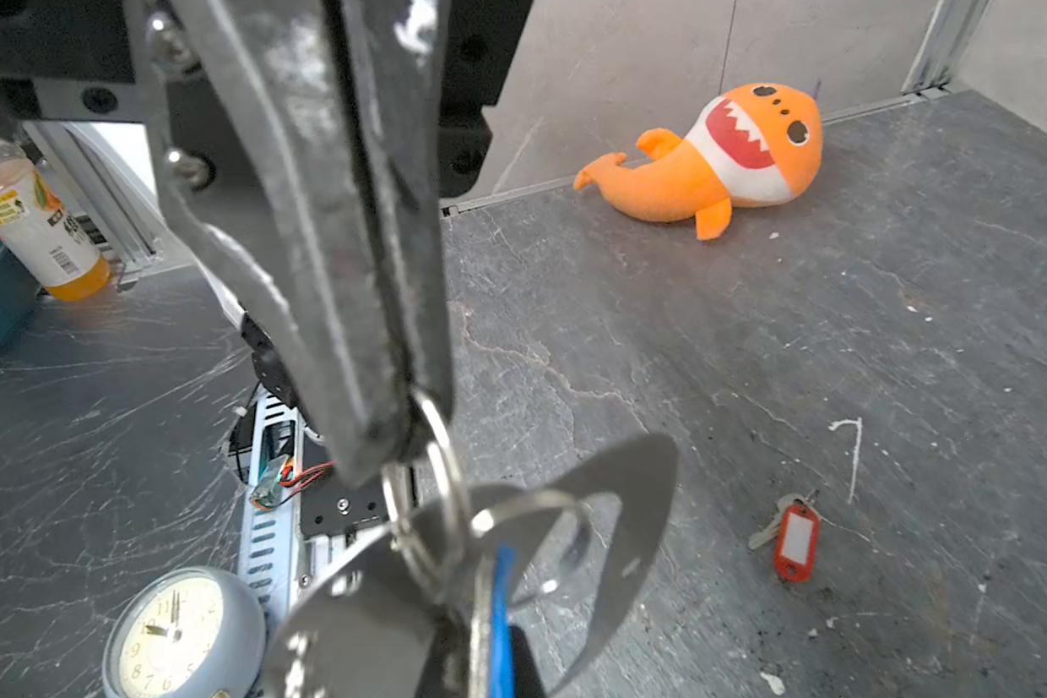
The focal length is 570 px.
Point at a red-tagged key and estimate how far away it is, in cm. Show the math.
Pixel: (800, 527)
Endpoints: (790, 581), (804, 503)
Size in pixels = √((804 - 790)² + (581 - 503)²) = 79 px
Real size ≈ 5.0 cm
Distance from the camera = focal length × real size / size in pixels = 570 × 5.0 / 79 = 36.1 cm
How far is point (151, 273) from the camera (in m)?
0.65
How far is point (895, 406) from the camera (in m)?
0.42
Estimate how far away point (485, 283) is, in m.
0.57
